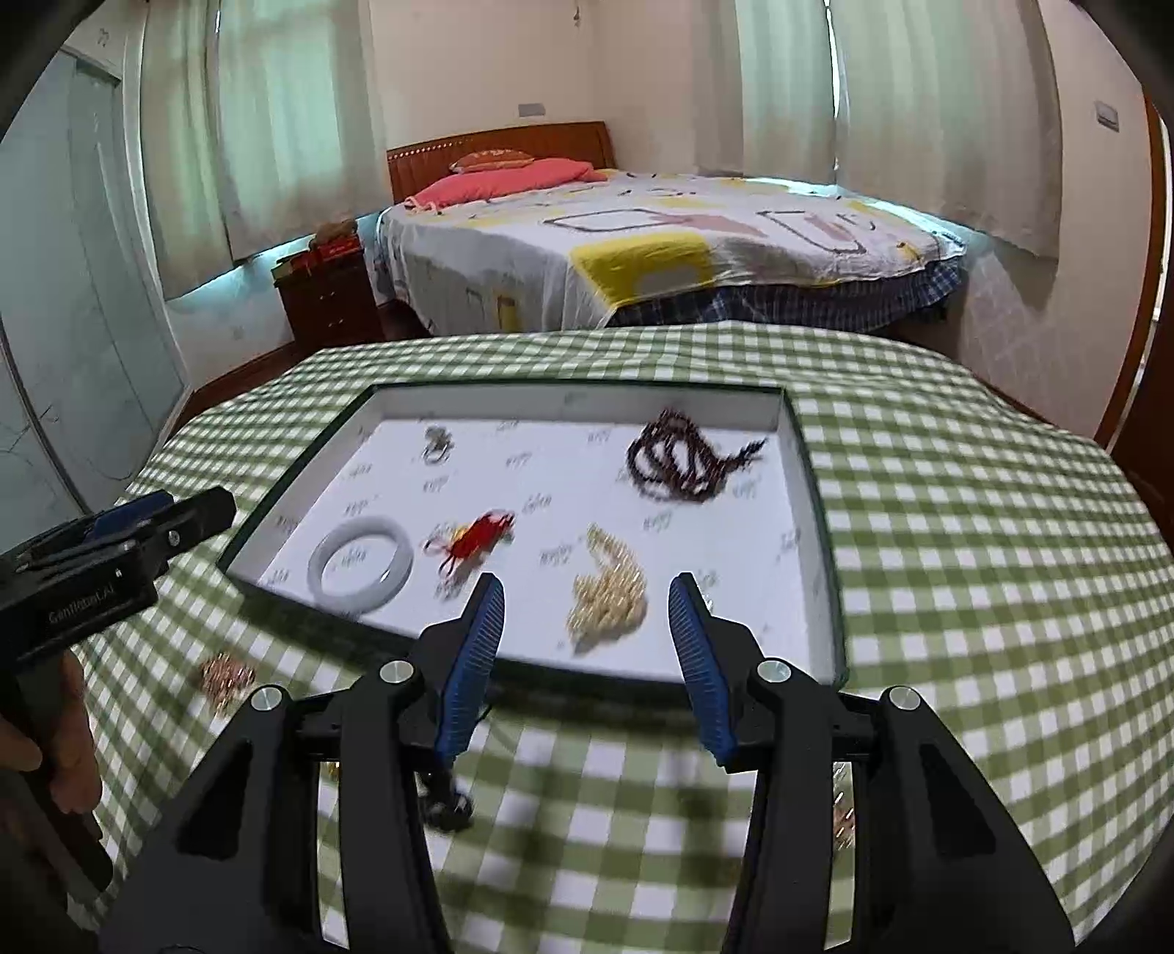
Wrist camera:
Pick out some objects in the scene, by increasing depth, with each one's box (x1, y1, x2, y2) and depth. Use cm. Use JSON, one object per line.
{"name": "pearl necklace", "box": [567, 524, 647, 651], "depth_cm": 19.6}
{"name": "silver ring", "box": [307, 515, 413, 615], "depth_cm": 21.8}
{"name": "red tassel charm", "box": [423, 511, 515, 577], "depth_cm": 23.9}
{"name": "brown bead necklace", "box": [627, 409, 765, 503], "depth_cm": 28.2}
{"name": "white shallow box", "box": [219, 381, 846, 694], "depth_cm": 31.7}
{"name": "bed", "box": [376, 122, 965, 335], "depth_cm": 54.5}
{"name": "red pillow", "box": [405, 159, 607, 210], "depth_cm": 172.3}
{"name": "wooden nightstand", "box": [275, 250, 384, 357], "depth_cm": 178.8}
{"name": "red pillow", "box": [450, 149, 535, 174], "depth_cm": 179.9}

